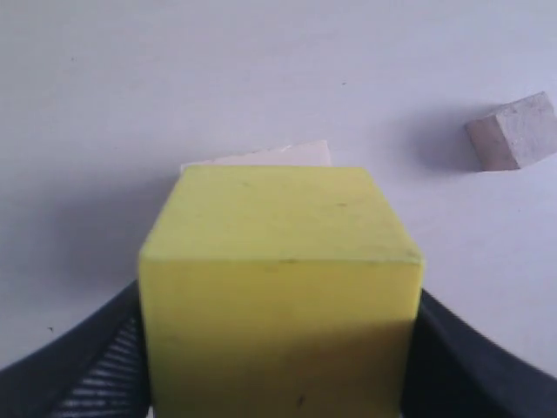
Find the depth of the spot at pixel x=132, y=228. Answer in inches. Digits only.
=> 11.7
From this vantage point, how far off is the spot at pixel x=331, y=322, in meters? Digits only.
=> 0.085
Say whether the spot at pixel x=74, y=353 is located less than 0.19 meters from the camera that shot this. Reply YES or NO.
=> YES.
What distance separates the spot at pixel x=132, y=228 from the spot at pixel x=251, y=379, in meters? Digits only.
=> 0.228
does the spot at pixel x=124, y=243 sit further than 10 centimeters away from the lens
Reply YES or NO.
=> YES.
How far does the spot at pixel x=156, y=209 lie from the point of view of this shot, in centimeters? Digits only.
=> 29.8
